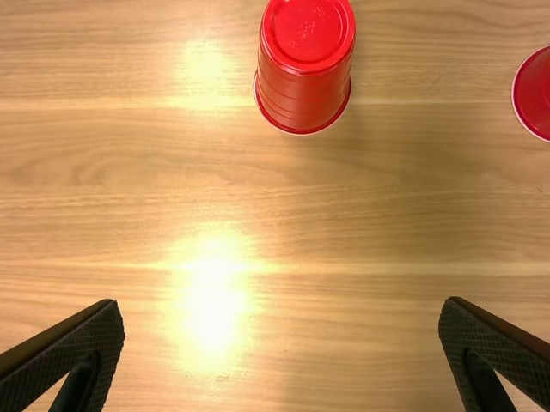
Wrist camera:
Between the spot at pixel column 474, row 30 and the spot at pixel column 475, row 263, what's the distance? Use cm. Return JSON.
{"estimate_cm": 22.9}
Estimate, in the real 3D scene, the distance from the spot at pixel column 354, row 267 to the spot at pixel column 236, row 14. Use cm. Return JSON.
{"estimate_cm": 27.8}
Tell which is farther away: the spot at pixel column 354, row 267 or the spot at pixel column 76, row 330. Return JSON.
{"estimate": "spot at pixel column 354, row 267"}
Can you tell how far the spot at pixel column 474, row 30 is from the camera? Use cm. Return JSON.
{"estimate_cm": 32.7}
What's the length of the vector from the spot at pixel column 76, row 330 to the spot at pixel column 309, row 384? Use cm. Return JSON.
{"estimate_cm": 31.2}
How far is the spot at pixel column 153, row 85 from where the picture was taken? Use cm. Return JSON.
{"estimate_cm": 33.7}
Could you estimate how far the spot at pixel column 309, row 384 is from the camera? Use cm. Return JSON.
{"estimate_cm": 33.0}
